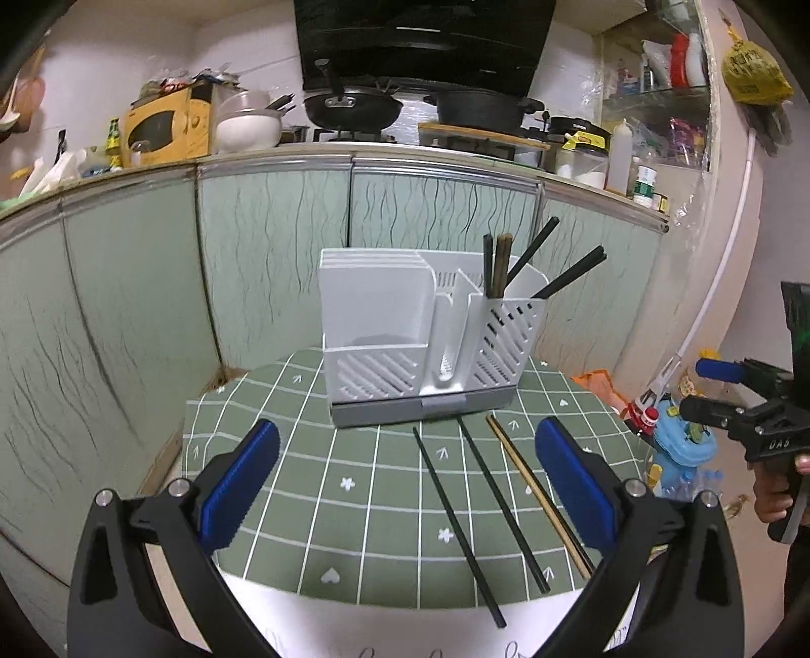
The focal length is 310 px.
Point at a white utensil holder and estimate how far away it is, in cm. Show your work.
Location: (459, 353)
Edges: (433, 251), (433, 416)
Apparent span = 416 - 251 = 165 px
Actual span: about 18.9 cm
Depth = focal length * actual span / apparent span = 310 * 18.9 / 165 = 35.5 cm
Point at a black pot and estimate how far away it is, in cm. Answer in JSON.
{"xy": [468, 108], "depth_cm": 73.7}
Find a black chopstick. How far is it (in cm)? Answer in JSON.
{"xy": [482, 583], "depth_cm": 19.9}
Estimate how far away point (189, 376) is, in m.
0.764
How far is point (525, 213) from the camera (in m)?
0.675
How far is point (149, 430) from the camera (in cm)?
56.4
